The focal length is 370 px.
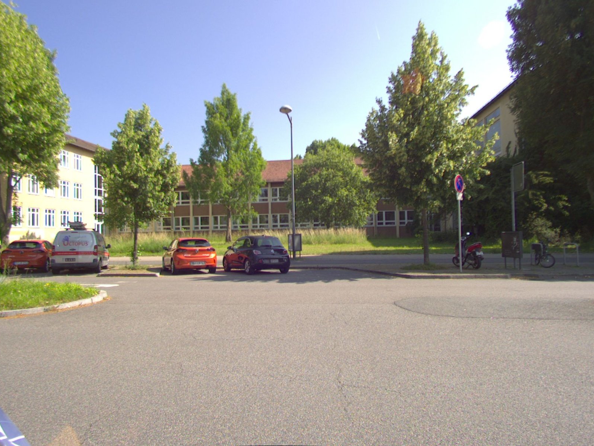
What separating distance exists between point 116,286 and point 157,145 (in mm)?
7175

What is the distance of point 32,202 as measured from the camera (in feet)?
129

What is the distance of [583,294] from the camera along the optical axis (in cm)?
823

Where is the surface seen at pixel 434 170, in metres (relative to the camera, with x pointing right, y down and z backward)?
(4.48, -1.66, -12.30)

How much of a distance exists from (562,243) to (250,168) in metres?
22.5

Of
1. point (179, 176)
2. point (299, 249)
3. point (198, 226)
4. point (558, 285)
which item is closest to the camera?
point (558, 285)

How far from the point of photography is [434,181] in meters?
13.4

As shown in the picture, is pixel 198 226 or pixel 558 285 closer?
pixel 558 285

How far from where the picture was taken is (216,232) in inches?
2020

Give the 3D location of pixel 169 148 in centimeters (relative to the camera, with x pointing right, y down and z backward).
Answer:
(-565, -320, -1611)

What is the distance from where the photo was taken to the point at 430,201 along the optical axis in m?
12.8

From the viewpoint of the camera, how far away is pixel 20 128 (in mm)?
7740

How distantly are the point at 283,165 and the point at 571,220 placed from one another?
43903 millimetres

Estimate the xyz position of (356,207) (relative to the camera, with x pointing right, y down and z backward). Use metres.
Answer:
(5.92, -1.49, -37.32)

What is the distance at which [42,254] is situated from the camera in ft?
50.7

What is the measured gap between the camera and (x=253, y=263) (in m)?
13.4

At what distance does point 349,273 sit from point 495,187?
1594cm

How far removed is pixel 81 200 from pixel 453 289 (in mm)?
49370

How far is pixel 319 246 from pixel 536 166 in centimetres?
1629

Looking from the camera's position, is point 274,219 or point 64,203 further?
point 274,219

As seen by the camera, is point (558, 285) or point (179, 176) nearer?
point (558, 285)

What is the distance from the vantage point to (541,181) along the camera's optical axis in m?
25.1

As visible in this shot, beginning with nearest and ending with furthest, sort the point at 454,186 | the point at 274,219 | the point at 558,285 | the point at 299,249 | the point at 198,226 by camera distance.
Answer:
the point at 558,285 < the point at 454,186 < the point at 299,249 < the point at 198,226 < the point at 274,219
